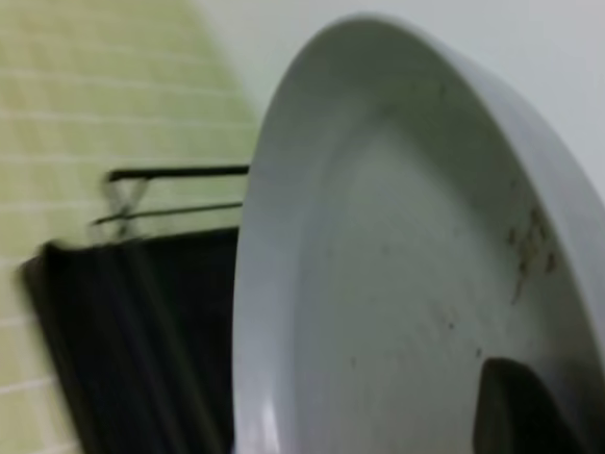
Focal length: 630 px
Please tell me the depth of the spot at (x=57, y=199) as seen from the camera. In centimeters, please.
54.7
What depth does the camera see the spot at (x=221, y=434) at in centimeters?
49.5
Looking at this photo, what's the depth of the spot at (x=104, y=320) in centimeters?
50.0
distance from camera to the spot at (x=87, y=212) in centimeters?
55.5
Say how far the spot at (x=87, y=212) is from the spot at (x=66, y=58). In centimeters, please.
19.2
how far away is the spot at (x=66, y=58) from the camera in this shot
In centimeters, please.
65.0
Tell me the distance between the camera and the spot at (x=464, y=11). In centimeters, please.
49.1
